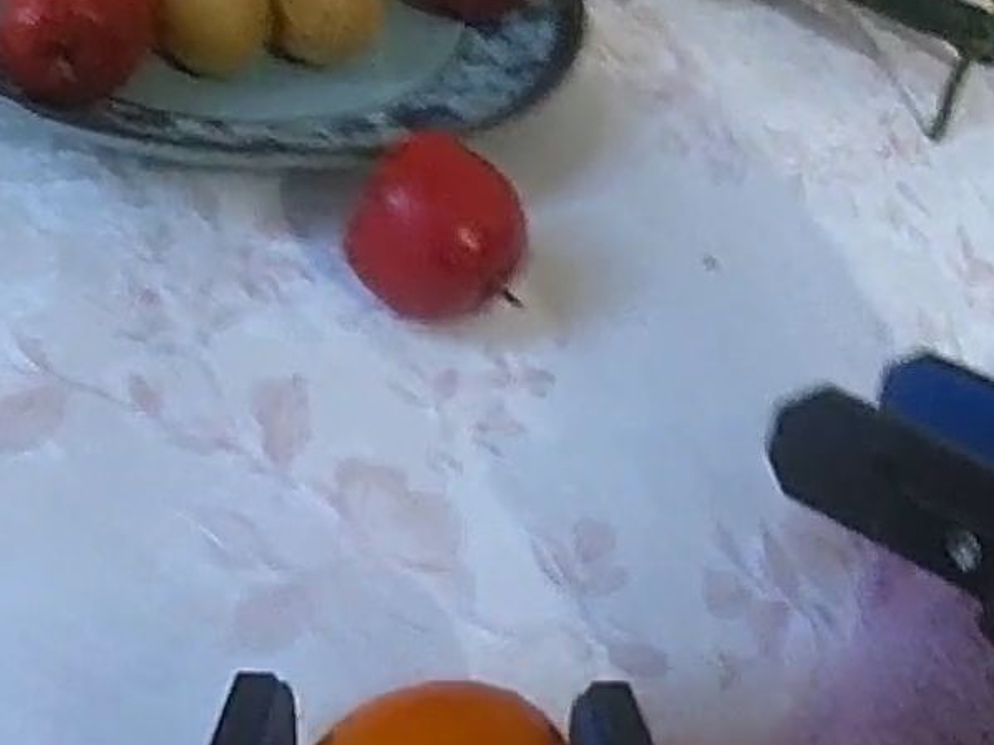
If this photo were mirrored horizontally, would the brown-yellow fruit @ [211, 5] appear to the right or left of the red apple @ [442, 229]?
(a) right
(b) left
(a) right
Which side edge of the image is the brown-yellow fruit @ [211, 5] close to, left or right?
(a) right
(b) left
(b) left
